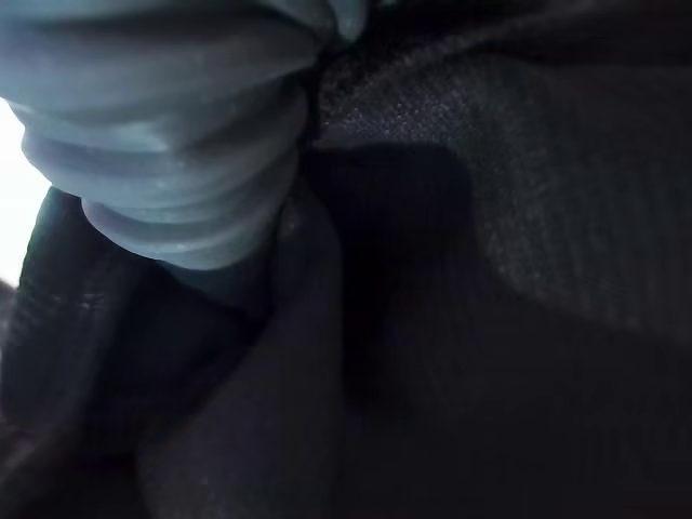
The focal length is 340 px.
dist the point at x=667, y=57 to the point at x=650, y=364, in mm? A rough figure will do. Format: JSON -> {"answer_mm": 62}
At what distance from the camera does the point at x=600, y=332 appear, in mm? A rough figure will do. Format: JSON -> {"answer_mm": 71}
Work out how far the point at x=455, y=147 is from the camera's viewpoint. (in mm) A rough figure will do. Format: JSON -> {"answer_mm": 72}
At what distance from the camera does the point at x=664, y=362 appear, in mm? A rough figure will do. Format: JSON -> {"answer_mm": 68}
Does the gap between the lens and the point at x=667, y=57 exceed 43 millimeters? Format: JSON -> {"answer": true}
Tell me how far into the scene the point at x=652, y=184 sits, measured from the camera. (in mm) A rough figure will do. Format: JSON -> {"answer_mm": 63}
How far does the camera sit from the point at x=562, y=35, in mm? A rough figure will do. Format: JSON -> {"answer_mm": 68}
